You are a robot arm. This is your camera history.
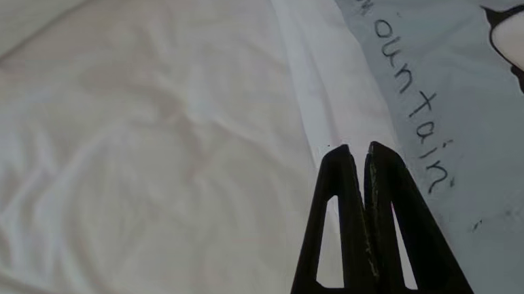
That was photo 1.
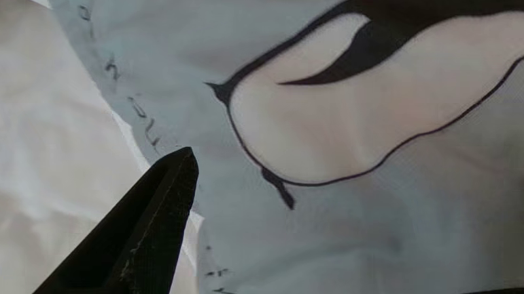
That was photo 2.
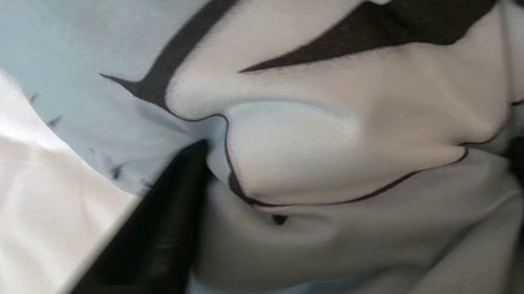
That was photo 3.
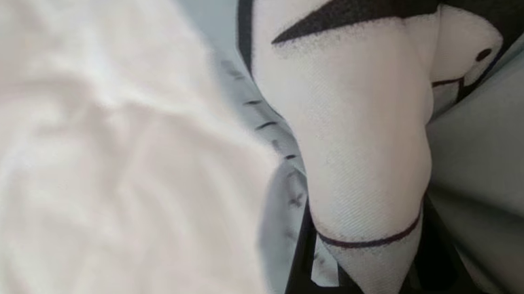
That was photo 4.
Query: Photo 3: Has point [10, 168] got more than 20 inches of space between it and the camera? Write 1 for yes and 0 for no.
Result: 0
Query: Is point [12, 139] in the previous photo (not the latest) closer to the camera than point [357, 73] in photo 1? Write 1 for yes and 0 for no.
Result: 1
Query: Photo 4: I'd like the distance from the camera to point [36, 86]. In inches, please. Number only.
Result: 15.1
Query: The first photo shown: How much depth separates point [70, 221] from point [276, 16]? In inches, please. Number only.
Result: 4.6
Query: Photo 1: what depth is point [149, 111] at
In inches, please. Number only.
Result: 18.1
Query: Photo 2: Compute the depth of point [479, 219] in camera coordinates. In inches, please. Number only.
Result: 5.2
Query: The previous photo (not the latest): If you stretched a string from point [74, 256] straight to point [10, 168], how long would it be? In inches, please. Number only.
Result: 2.5
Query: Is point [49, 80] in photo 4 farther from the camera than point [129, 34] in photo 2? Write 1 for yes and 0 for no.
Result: 1
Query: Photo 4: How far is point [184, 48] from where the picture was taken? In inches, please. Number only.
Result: 13.5
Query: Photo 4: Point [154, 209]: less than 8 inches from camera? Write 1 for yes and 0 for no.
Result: 0
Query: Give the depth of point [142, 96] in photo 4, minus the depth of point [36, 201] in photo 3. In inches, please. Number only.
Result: 3.5
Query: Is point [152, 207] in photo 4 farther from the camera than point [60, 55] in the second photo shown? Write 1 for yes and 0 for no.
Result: 0
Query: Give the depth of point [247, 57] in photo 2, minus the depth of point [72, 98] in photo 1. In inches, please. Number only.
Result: -11.1
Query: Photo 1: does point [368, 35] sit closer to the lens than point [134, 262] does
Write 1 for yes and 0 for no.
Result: 1
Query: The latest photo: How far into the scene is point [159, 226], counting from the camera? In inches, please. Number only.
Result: 12.6
